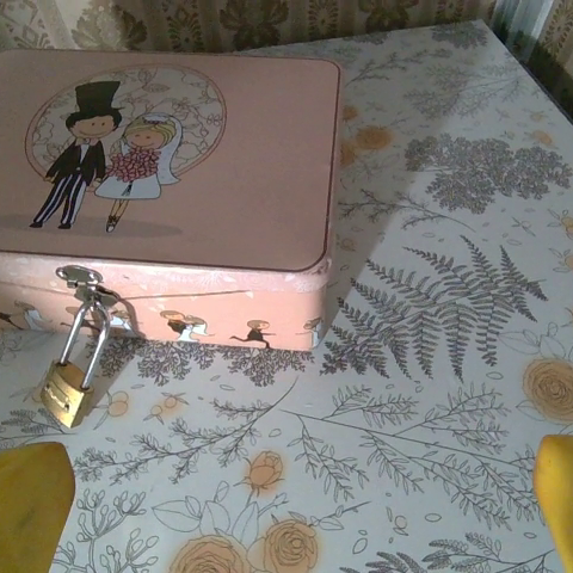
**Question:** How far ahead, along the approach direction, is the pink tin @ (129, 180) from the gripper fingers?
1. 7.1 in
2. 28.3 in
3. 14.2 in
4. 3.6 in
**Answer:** 1. 7.1 in

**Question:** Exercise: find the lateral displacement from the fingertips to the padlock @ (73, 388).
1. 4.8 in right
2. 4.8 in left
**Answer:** 2. 4.8 in left

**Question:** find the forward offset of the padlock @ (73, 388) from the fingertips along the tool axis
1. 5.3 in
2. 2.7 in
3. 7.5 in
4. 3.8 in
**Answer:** 1. 5.3 in

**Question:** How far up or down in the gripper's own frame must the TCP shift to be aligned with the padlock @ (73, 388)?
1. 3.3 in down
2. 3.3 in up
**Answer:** 1. 3.3 in down

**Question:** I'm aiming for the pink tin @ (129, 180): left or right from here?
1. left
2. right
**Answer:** 1. left

